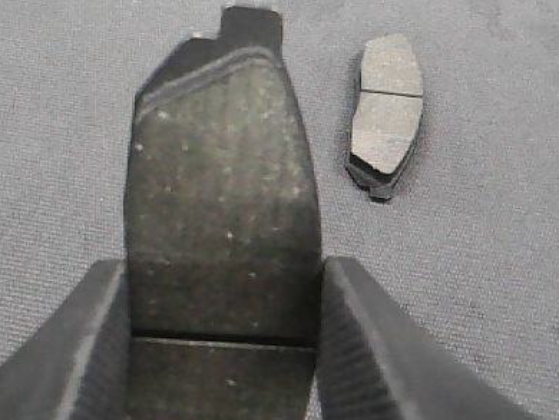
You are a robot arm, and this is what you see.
Check: the point at (181, 265) nearer than 6 cm to camera? True or false?
Answer:
False
Find the distance between the point at (212, 227) and the camera. A rough figure will do. Use a full sentence.
Answer:
From where the picture was taken, the point at (212, 227) is about 12 cm away.
Distance of the point at (509, 131) from the lens? A rough figure will do. Use a full sentence.
Answer:
The camera sees the point at (509, 131) at a depth of 39 cm.
